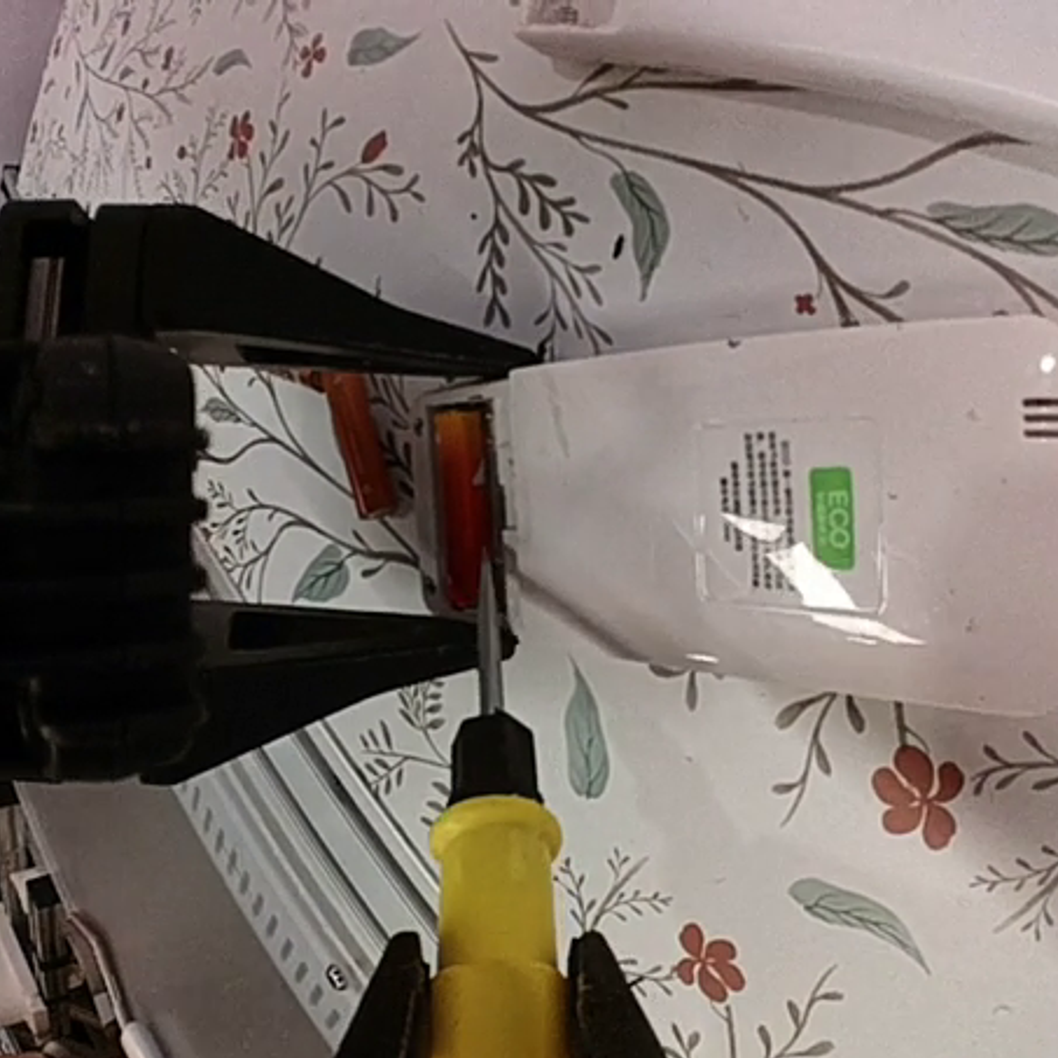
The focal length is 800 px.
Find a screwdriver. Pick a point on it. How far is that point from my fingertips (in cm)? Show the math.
Where the fingertips would meet: pixel (501, 964), depth ≈ 9.3 cm
Screwdriver: pixel (498, 993), depth ≈ 7.7 cm
Ahead = object depth - fingertip depth = 7.7 - 9.3 = -1.6 cm
Right of the fingertips ≈ 0.0 cm
Down from the fingertips ≈ -0.5 cm
Distance = sqrt(ahead^2 + right^2 + down^2) = sqrt((-1.6)^2 + 0.0^2 + (-0.5)^2) = 1.7 cm
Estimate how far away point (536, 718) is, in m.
0.18
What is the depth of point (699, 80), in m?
0.13
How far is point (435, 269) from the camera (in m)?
0.18
